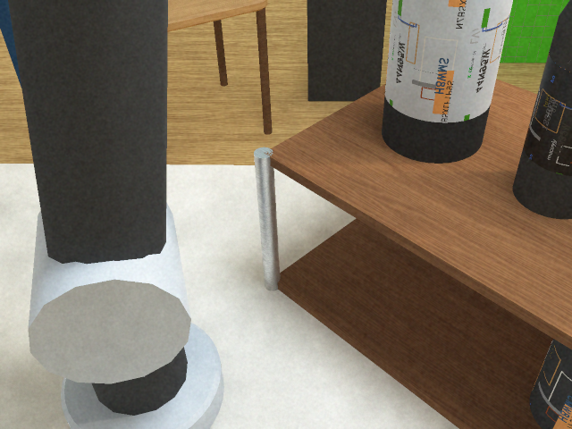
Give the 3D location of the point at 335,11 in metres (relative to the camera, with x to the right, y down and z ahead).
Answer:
(0.161, -0.659, 1.974)

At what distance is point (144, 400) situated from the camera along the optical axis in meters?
0.48

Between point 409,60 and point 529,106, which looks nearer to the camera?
point 409,60

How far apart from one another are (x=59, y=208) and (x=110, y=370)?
0.13 m

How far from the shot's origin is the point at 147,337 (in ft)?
1.34

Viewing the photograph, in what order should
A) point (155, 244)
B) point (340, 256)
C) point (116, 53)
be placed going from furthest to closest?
1. point (340, 256)
2. point (155, 244)
3. point (116, 53)

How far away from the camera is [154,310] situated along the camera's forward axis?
395 millimetres

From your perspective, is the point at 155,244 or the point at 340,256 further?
the point at 340,256

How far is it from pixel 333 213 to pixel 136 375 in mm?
354

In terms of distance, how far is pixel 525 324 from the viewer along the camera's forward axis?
0.58 metres

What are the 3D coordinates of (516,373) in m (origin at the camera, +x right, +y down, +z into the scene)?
(0.203, 0.140, 0.538)

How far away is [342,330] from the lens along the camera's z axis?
1.902 ft

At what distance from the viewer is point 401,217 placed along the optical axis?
1.507 feet

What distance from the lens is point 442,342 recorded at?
0.56 metres

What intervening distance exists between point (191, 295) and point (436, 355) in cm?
25.2

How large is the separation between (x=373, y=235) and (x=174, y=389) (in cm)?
28.6

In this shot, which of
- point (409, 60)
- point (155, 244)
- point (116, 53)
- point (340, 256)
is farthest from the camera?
point (340, 256)

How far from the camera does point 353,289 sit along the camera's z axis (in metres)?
0.62

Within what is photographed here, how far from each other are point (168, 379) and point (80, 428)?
8.0cm

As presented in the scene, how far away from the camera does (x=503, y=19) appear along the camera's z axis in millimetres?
441

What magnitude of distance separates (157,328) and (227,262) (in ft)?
0.86

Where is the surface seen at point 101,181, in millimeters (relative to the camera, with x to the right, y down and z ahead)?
(-104, -18, 343)

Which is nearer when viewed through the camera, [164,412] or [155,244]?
[155,244]
